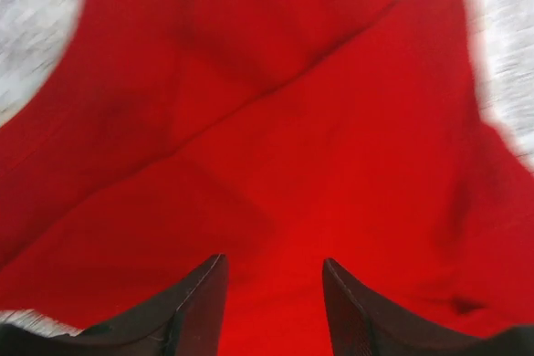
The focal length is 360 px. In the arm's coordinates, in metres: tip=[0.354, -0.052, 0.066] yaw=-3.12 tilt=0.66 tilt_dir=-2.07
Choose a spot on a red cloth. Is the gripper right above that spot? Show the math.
Red cloth: at (280, 136)
Spot straight below the gripper: (239, 228)
Offset right in the image ~ 0.023 m
Offset up in the image ~ 0.049 m
Image right, in the arm's axes = (cos(yaw), sin(yaw)) = (cos(-3.12), sin(-3.12)) = (-1.000, -0.022)
Image up, in the arm's axes = (-sin(yaw), cos(yaw)) = (0.022, -1.000)
Move = offset right * image right + offset up * image up = 0.023 * (-1.000, -0.022) + 0.049 * (0.022, -1.000) = (-0.022, -0.050) m
Target = tip + move = (0.354, -0.052) + (-0.022, -0.050) = (0.332, -0.102) m
Length of the move = sqrt((-0.022)**2 + (-0.050)**2) = 0.055 m
Lined up (within 0.02 m)? 0.055 >= 0.02, so no
